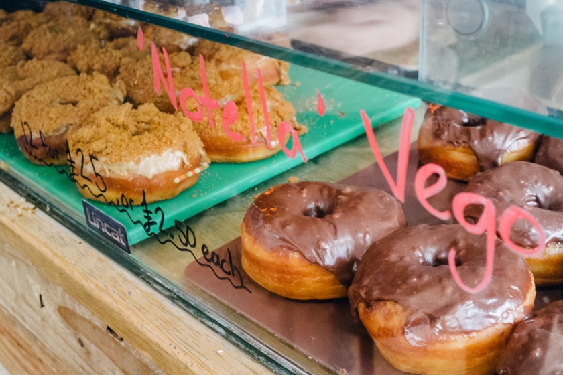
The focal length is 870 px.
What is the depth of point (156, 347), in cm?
47.2
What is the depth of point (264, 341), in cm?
45.4
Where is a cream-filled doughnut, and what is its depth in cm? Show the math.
Position in the image: (137, 154)
Endpoints: (70, 153), (205, 154)
Apparent size = √((205 − 70)² + (154 − 153)²) = 135 px
Real size ≈ 8.9 cm
Distance = focal length × real size ÷ apparent size = 870 × 8.9 ÷ 135 = 57.4 cm
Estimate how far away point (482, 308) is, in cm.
40.5
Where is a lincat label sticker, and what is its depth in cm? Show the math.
Position in the image: (106, 226)
Endpoints: (82, 202), (131, 250)
Apparent size = √((131 − 82)² + (250 − 202)²) = 69 px
Real size ≈ 4.2 cm
Distance = focal length × real size ÷ apparent size = 870 × 4.2 ÷ 69 = 53.0 cm
